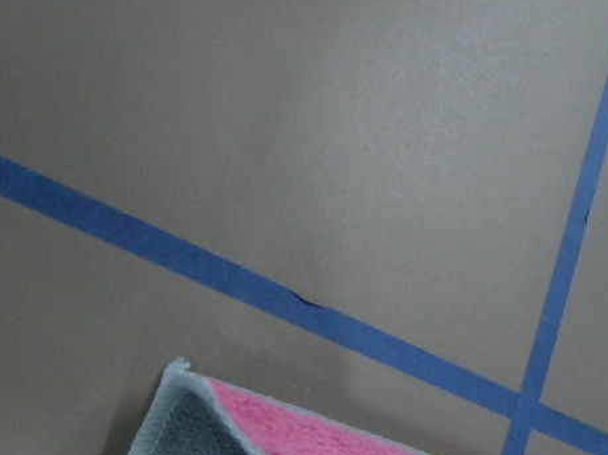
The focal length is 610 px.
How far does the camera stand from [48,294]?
18.2cm

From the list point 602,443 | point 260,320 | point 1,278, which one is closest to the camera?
point 1,278

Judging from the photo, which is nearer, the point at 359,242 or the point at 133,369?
the point at 133,369

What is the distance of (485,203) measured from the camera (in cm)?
23.2

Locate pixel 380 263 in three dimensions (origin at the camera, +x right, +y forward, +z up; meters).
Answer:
(0.027, 0.215, -0.013)

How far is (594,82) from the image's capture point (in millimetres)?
256

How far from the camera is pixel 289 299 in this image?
0.668ft

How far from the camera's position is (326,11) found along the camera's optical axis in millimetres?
218

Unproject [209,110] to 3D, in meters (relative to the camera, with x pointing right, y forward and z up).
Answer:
(-0.030, 0.201, 0.038)

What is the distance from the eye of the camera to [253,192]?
0.203 meters

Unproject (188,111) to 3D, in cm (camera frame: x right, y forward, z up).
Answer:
(-3.7, 19.9, 3.7)

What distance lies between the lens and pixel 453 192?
8.97 inches

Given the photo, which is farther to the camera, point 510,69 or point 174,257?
point 510,69

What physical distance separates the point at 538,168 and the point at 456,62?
54 mm

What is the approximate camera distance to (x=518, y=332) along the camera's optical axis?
0.231m

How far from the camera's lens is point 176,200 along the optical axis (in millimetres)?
196

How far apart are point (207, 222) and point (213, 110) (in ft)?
0.121

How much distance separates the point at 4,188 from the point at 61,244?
2.2 cm

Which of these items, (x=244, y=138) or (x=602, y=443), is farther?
(x=602, y=443)

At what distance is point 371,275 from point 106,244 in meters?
0.087

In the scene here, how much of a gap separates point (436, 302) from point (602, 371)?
0.082 metres

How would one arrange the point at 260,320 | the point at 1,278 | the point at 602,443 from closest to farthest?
the point at 1,278, the point at 260,320, the point at 602,443

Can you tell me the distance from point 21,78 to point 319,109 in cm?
9.2
